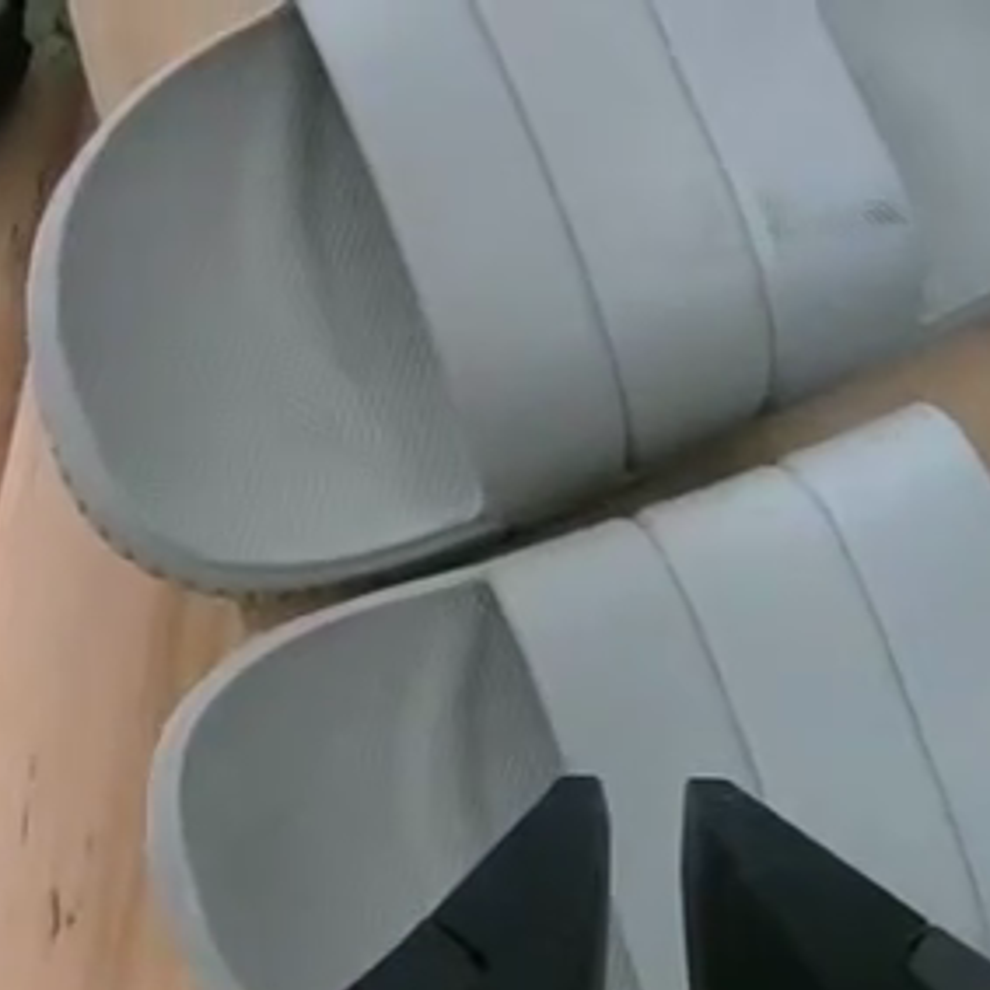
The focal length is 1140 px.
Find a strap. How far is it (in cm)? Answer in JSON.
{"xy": [407, 54], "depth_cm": 16.7}
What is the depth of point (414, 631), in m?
0.17
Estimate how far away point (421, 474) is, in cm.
16.8
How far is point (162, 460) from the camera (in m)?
0.17
